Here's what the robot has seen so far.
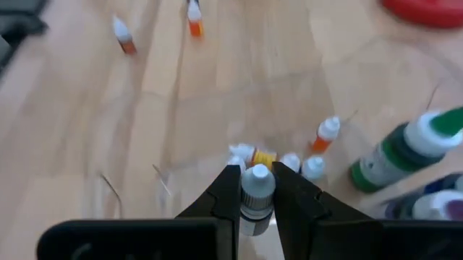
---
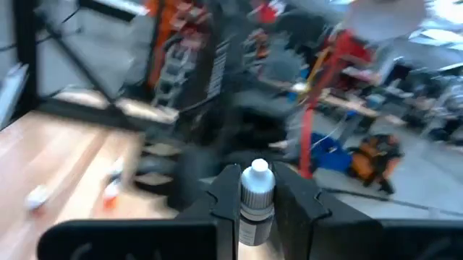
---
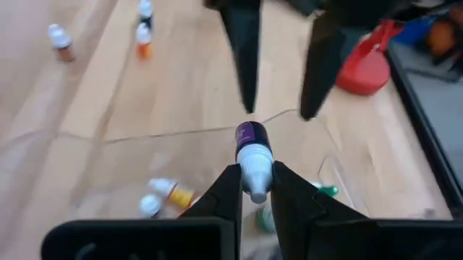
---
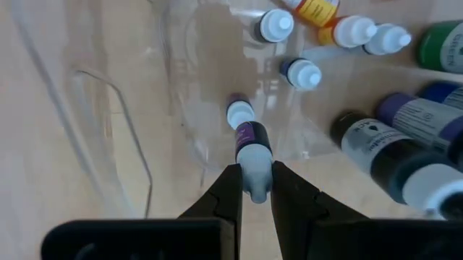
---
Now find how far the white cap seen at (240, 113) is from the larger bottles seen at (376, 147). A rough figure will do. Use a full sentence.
distance from the larger bottles seen at (376, 147) to the white cap seen at (240, 113) is roughly 3 inches
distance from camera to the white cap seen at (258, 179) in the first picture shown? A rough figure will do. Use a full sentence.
The white cap seen at (258, 179) in the first picture shown lies at roughly 3 inches from the camera.
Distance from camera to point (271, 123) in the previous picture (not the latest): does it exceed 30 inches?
nope
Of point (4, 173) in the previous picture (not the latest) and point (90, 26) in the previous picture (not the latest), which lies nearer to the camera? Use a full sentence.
From the camera's viewpoint, the closer of point (4, 173) in the previous picture (not the latest) and point (90, 26) in the previous picture (not the latest) is point (4, 173) in the previous picture (not the latest).
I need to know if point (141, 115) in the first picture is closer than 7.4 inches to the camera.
nope
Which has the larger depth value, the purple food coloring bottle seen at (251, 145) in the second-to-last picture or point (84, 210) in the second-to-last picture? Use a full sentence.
Between point (84, 210) in the second-to-last picture and the purple food coloring bottle seen at (251, 145) in the second-to-last picture, the one that lies farther from the camera is point (84, 210) in the second-to-last picture.
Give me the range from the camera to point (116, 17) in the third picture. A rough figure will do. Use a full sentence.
In camera coordinates, point (116, 17) in the third picture has a depth of 14 inches.
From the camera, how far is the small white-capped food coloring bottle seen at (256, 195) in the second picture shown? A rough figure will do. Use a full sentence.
The estimated depth of the small white-capped food coloring bottle seen at (256, 195) in the second picture shown from the camera is 3 inches.
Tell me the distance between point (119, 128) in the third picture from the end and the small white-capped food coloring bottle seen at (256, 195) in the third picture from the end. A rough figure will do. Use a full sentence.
Point (119, 128) in the third picture from the end and the small white-capped food coloring bottle seen at (256, 195) in the third picture from the end sit about 23 inches from each other.
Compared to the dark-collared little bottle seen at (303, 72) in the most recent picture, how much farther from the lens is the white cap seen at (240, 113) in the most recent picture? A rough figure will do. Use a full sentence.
The range offset of the white cap seen at (240, 113) in the most recent picture beyond the dark-collared little bottle seen at (303, 72) in the most recent picture is 1 inch.
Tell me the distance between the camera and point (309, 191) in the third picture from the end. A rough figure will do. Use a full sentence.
The distance between the camera and point (309, 191) in the third picture from the end comes out to 3 inches.
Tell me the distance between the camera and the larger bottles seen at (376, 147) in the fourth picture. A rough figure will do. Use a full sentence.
The larger bottles seen at (376, 147) in the fourth picture lies at roughly 6 inches from the camera.
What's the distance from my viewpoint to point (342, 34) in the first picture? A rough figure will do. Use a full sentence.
Point (342, 34) in the first picture is at a depth of 13 inches.
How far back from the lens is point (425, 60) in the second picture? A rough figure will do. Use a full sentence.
The z-distance from the camera to point (425, 60) in the second picture is 179 inches.
